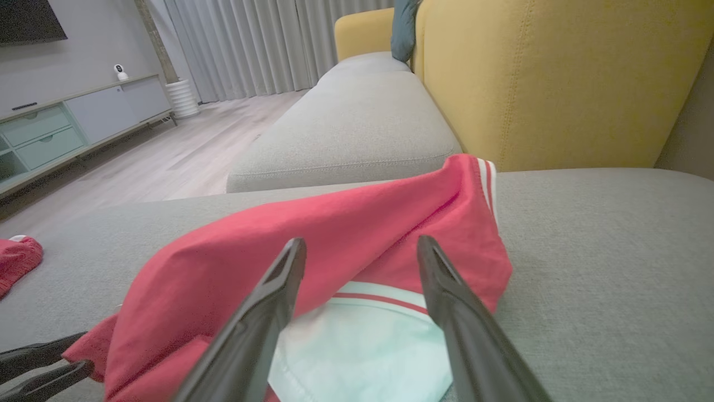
1. Estimate depth: the garment at [334, 239]. Round it.
0.18 metres
2. Depth-wise, the low cabinet at [67, 123] or the point at [363, 138]: which comes first?
The point at [363, 138]
3. How far is the point at [507, 351] from where the picture was taken? Round it.
0.06 metres
4. Measure how far the garment at [334, 239] and the low cabinet at [67, 123] are from each other. Round it.
2.65 metres
5. How far away does the point at [194, 114] sit from the point where this was shot? Round it.
3.11 metres
6. Could you estimate how much farther the point at [73, 80] is from the camera than the point at [633, 90]? Round it.
1.73 metres
